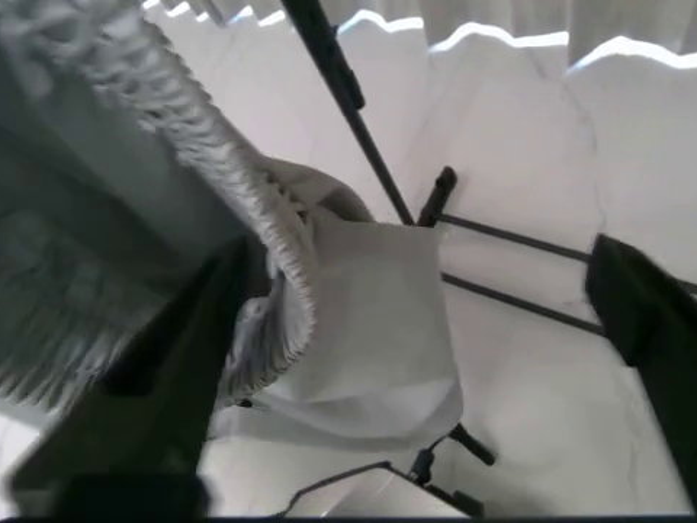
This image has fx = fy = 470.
Which of point (224, 459) and point (402, 66) is the camera farther from?
=> Point (402, 66), it's more distant.
From the camera, how far is point (490, 304) (mm)?
=> 1006 mm.
Estimate the real-world distance between point (224, 459) and point (607, 55). I need it in mm.
=> Roughly 1353 mm.
